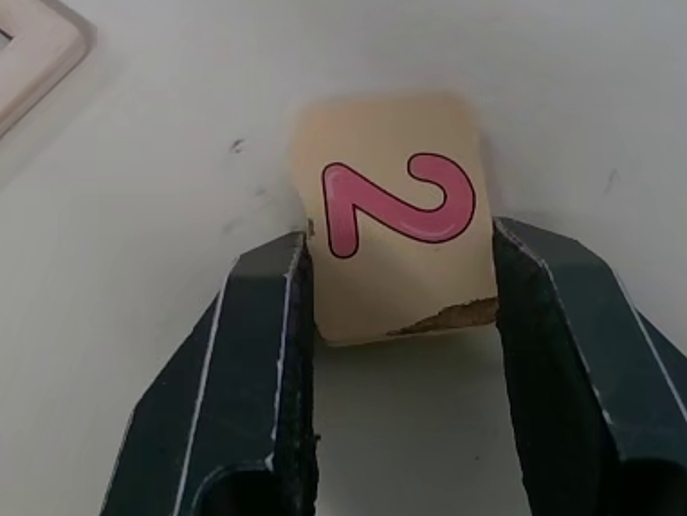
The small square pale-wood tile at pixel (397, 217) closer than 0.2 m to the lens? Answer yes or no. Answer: Yes.
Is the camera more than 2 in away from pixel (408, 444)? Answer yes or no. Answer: Yes.
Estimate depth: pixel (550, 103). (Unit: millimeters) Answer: Pixel (550, 103) has a depth from the camera of 113 mm.
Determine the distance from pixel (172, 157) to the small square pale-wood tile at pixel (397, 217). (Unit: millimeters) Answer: The real-world distance between pixel (172, 157) and the small square pale-wood tile at pixel (397, 217) is approximately 37 mm.
